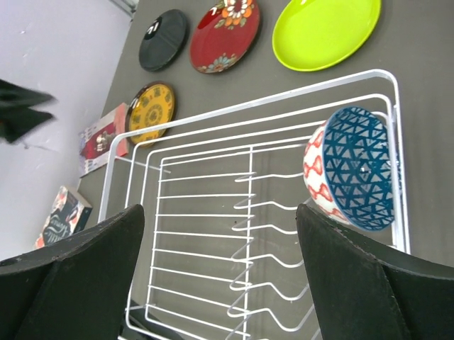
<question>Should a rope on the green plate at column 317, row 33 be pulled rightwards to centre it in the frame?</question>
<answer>no</answer>
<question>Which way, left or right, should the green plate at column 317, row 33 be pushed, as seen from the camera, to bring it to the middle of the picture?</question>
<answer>left</answer>
